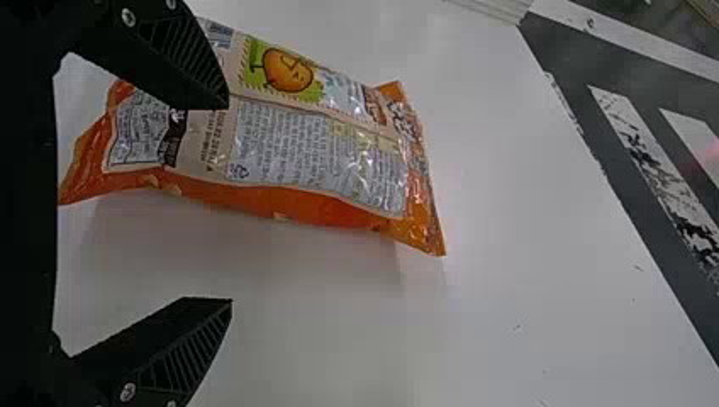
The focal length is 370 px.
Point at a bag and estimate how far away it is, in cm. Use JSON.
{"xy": [314, 153], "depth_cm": 21.9}
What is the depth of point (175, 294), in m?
0.21
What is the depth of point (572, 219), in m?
0.38
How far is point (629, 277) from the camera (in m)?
0.36
